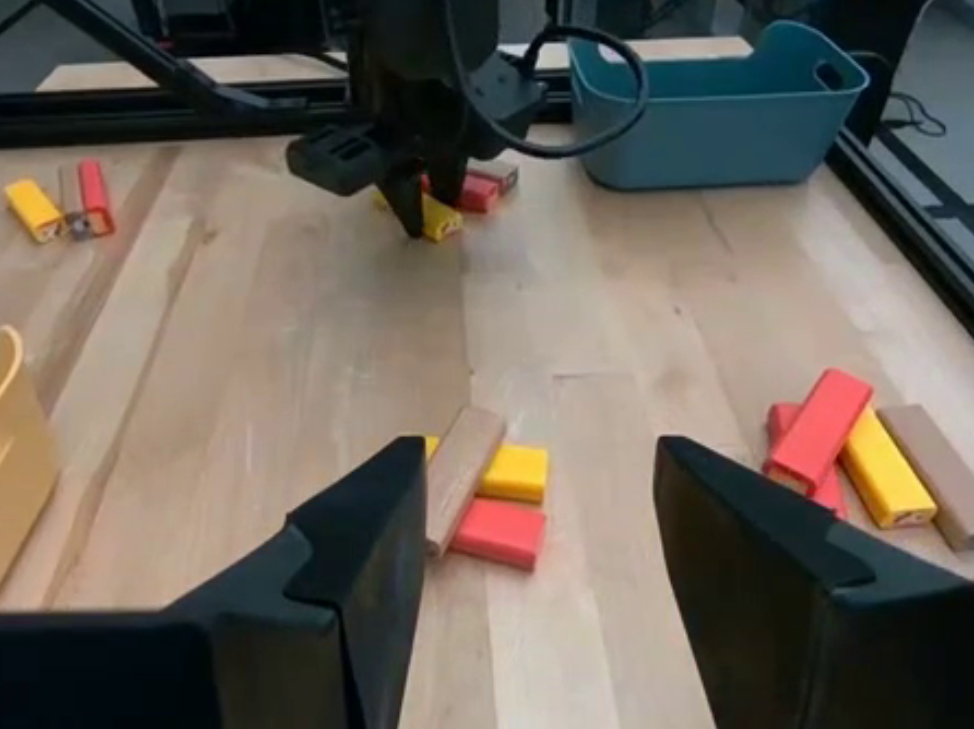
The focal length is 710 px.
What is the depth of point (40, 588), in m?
0.314
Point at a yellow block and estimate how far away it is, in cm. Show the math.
Pixel: (900, 505)
Endpoints: (852, 433), (911, 522)
Apparent span = sqrt((911 - 852)**2 + (522 - 433)**2) = 107 px
True span ~ 4.7 cm
Depth = focal length * true span / apparent span = 710 * 4.7 / 107 = 31.2 cm
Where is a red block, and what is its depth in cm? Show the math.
Pixel: (503, 527)
Endpoints: (461, 521), (539, 541)
Apparent span = sqrt((539 - 461)**2 + (541 - 521)**2) = 81 px
True span ~ 3.6 cm
Depth = focal length * true span / apparent span = 710 * 3.6 / 81 = 31.6 cm
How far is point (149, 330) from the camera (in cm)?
44.0
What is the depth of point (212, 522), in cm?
33.8
